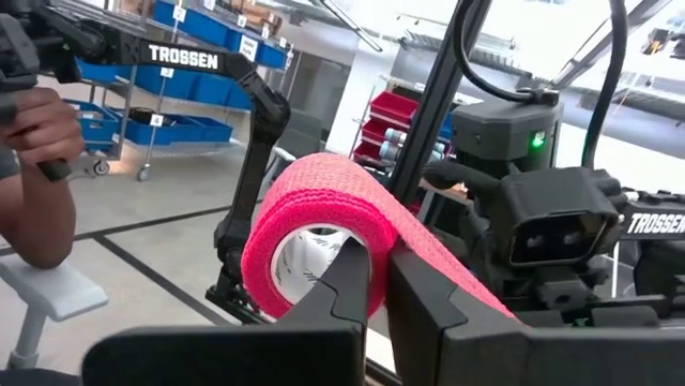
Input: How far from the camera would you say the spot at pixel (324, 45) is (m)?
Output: Roughly 4.814 m
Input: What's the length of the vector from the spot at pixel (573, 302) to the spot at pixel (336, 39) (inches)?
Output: Roughly 201.9 in
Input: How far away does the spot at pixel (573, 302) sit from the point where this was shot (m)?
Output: Roughly 0.176 m
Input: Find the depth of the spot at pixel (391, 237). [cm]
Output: Roughly 9.7 cm
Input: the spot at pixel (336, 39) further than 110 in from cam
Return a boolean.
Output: True
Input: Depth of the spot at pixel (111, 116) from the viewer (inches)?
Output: Roughly 116.1 in
